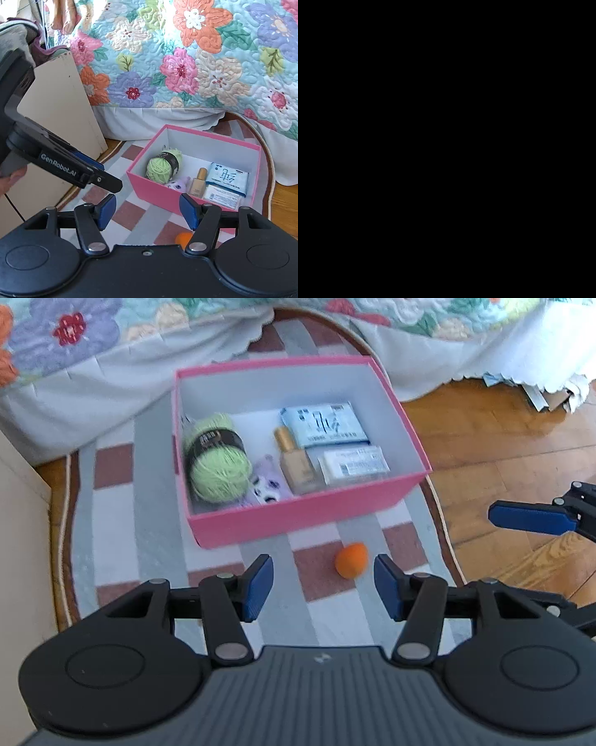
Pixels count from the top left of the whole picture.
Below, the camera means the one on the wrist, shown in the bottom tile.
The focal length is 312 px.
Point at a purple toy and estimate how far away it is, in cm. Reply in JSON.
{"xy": [265, 486], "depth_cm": 38.3}
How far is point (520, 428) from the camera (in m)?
0.669
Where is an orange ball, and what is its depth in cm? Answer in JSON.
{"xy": [351, 560], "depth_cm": 37.0}
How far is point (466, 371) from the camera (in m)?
0.633
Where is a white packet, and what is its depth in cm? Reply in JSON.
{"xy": [355, 467], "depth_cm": 40.4}
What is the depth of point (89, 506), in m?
0.345
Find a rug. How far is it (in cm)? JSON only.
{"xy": [123, 532], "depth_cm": 34.5}
